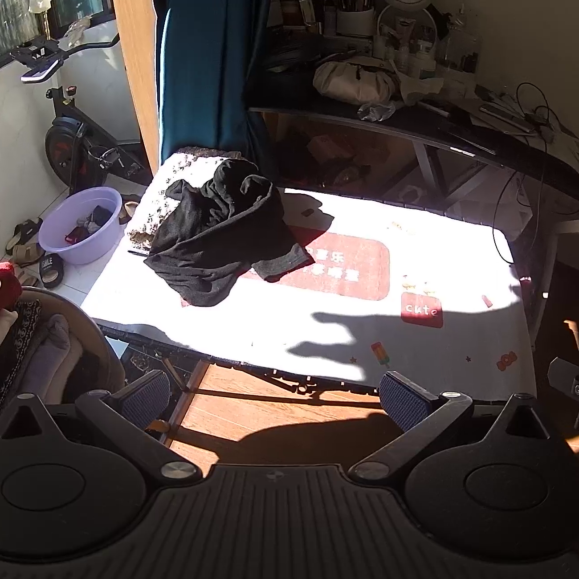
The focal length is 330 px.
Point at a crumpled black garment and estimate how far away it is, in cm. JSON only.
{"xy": [219, 232], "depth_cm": 65.4}
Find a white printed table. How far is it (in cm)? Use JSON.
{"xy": [361, 348], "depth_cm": 57.3}
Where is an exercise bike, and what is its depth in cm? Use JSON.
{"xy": [67, 147], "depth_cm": 133.0}
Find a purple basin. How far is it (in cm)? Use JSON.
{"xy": [80, 225], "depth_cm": 149.4}
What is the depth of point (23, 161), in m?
1.38
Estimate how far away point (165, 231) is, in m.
0.65
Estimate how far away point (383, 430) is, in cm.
94.4
